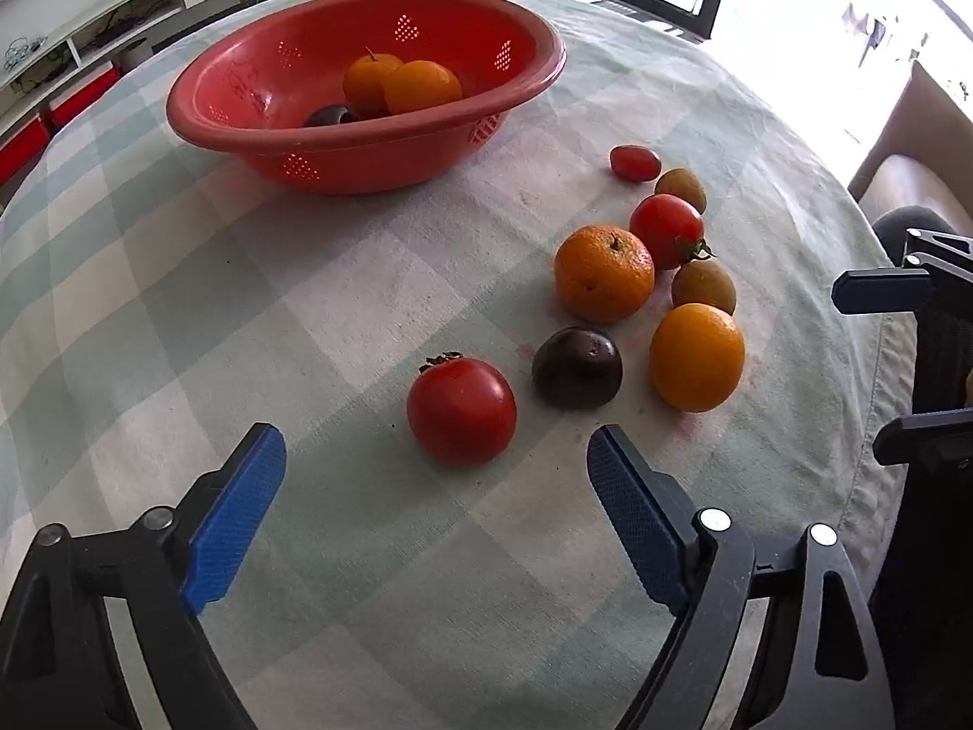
> Which side of the orange seen at (697,349), left or right as the camera sees it, would you poke so that it slides closer to the red tomato seen at (462,413)?
[1] left
[2] right
[2]
> If the image were wrongly displayed as its mirror image, which way would one look from the orange seen at (697,349) to find the red tomato seen at (462,413), left or right?
[1] right
[2] left
[1]
